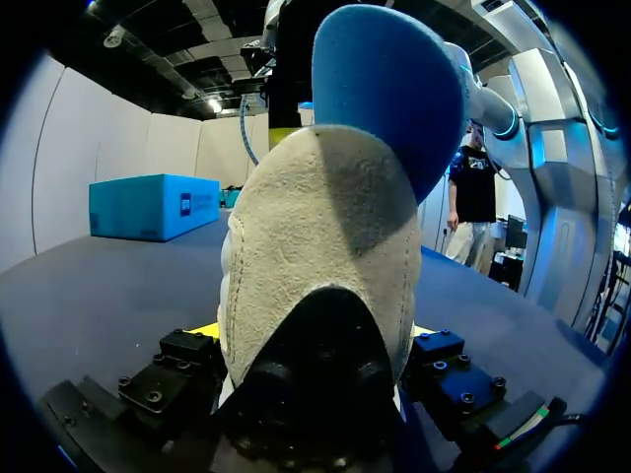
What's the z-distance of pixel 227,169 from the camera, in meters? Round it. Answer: 2.40
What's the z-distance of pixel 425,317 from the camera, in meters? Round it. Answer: 0.18
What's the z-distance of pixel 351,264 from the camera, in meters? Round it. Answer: 0.06
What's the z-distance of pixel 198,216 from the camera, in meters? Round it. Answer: 0.52
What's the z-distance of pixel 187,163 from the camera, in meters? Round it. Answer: 2.26
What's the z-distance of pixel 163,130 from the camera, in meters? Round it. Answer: 1.78
